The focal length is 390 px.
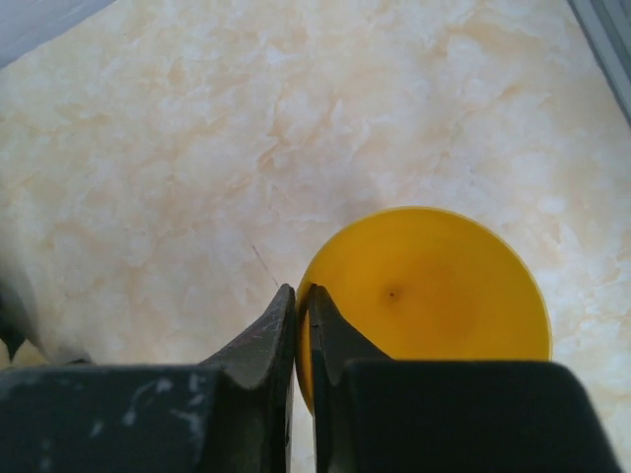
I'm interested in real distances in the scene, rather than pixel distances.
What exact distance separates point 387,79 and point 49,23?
277mm

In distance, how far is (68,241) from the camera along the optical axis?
32.1 centimetres

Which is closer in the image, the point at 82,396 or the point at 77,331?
the point at 82,396

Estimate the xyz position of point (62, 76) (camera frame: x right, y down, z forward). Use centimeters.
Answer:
(-21.2, -13.7, 32.0)

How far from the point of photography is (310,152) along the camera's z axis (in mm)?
291

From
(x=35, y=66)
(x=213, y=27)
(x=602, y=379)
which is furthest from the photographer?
(x=35, y=66)

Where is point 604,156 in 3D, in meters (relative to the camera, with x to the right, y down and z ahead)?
(0.199, -0.057, 0.262)

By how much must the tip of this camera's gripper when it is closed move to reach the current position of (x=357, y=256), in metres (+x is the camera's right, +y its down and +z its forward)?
(0.022, -0.013, 0.023)

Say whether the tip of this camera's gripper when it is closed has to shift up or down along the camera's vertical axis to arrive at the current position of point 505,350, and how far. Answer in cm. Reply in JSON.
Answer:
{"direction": "down", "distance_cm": 2.3}

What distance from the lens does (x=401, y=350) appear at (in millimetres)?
175

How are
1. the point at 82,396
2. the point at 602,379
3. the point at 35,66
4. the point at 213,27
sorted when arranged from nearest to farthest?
1. the point at 82,396
2. the point at 602,379
3. the point at 213,27
4. the point at 35,66

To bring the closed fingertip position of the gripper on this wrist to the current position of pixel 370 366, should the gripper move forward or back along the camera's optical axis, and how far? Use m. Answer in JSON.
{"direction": "back", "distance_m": 0.115}

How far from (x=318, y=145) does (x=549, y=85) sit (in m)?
0.167

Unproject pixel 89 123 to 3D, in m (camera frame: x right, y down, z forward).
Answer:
(-0.187, -0.096, 0.317)

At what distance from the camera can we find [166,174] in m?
0.308

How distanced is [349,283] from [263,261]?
13.3cm

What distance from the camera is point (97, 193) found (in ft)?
1.039

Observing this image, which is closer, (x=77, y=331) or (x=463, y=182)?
(x=463, y=182)

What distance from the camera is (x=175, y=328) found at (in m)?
0.308

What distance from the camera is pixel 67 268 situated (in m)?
0.321

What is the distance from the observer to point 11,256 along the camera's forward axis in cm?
32.9

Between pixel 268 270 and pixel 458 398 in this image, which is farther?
pixel 268 270

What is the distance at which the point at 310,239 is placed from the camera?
292mm

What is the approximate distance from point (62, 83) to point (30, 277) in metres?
0.167

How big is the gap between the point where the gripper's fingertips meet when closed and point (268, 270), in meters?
0.151

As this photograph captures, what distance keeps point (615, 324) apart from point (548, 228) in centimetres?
7.9
